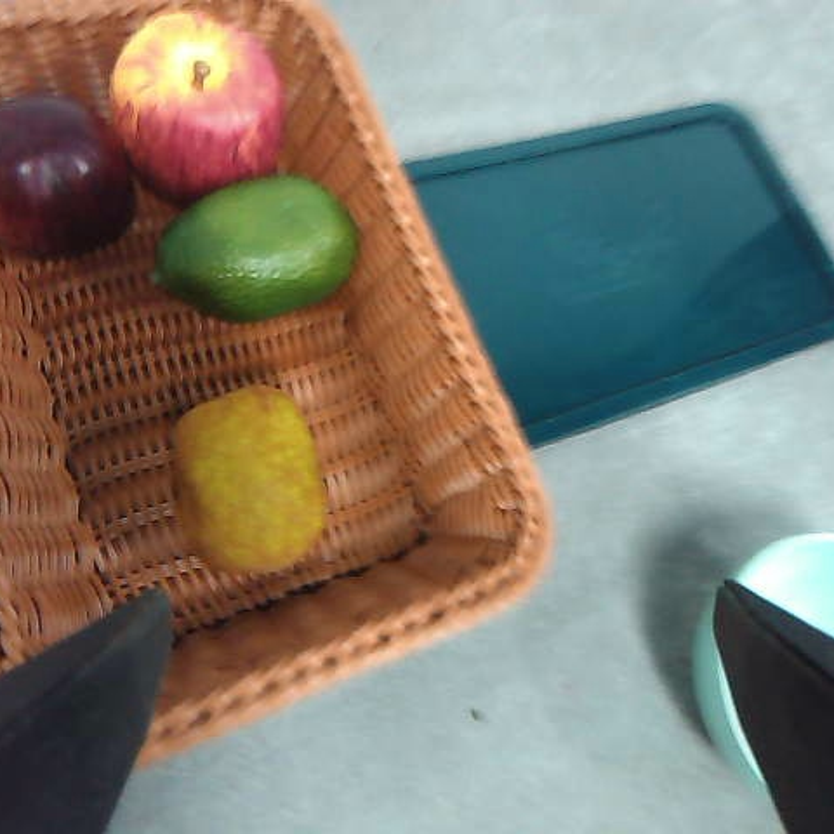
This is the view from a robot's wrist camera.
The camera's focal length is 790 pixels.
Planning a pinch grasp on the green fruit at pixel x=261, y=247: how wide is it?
~0.055 m
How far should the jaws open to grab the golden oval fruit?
~0.051 m
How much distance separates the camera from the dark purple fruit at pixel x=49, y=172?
~0.298 m
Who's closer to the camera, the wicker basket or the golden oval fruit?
the golden oval fruit
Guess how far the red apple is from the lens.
~0.314 m
